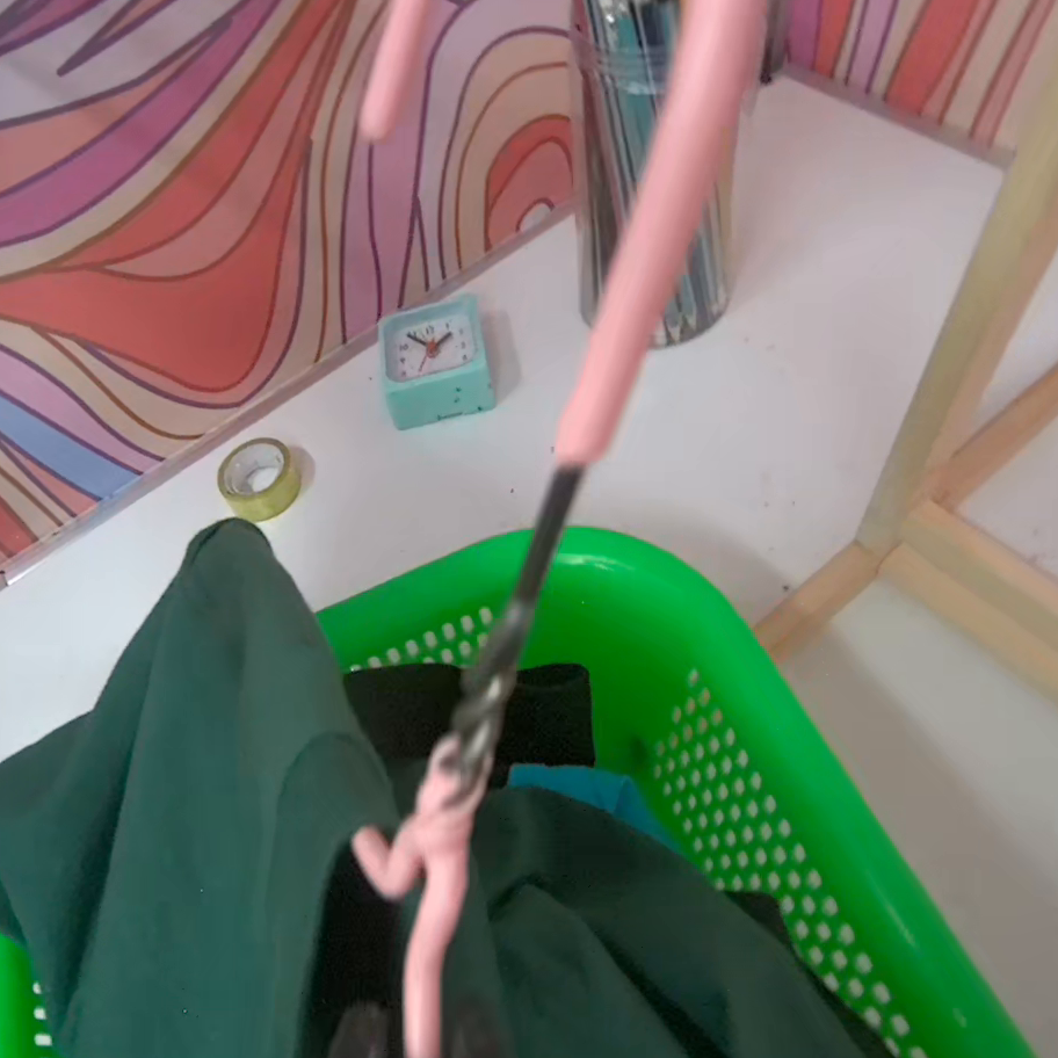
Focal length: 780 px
Would the small mint clock go between two walls 34 mm apart? Format: JSON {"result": false}
Please report the distance between the lens and the small mint clock. Give it in mm. Format: JSON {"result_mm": 427}
